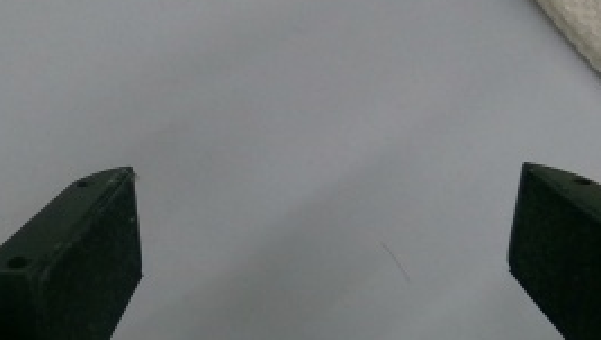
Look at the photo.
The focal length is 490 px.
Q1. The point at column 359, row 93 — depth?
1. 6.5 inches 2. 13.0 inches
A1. 1.

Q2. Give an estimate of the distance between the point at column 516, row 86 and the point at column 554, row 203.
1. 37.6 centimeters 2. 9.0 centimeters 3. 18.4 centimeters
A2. 2.

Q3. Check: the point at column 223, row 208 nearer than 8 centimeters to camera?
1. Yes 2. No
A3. 2.

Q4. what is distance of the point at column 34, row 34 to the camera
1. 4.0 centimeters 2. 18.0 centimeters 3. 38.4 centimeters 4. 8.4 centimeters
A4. 2.

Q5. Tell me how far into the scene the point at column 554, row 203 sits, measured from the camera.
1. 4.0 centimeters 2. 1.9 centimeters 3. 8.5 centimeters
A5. 3.

